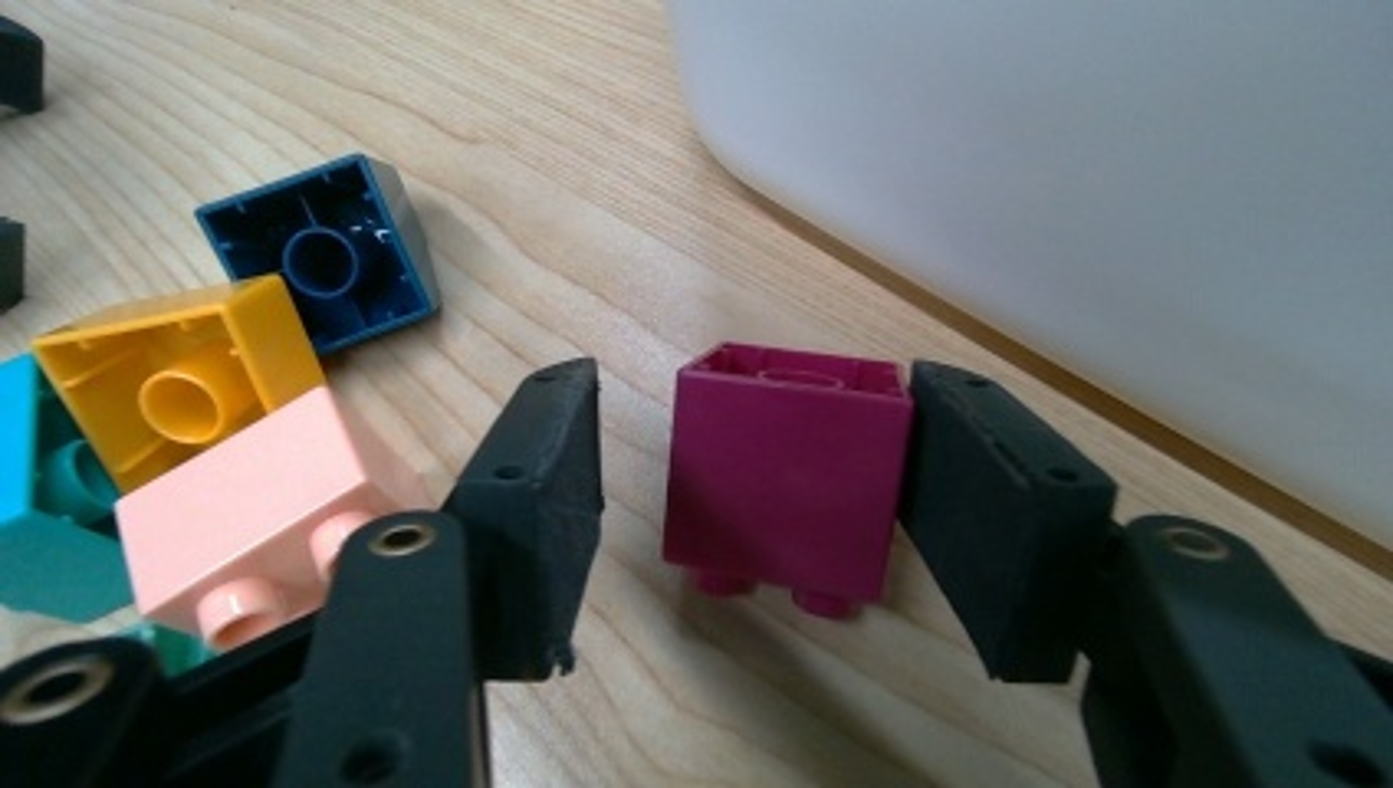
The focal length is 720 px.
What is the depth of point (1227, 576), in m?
0.06
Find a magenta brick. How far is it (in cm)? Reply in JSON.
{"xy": [790, 418], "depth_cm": 8.4}
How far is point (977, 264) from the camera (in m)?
0.11
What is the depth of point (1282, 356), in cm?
8.4
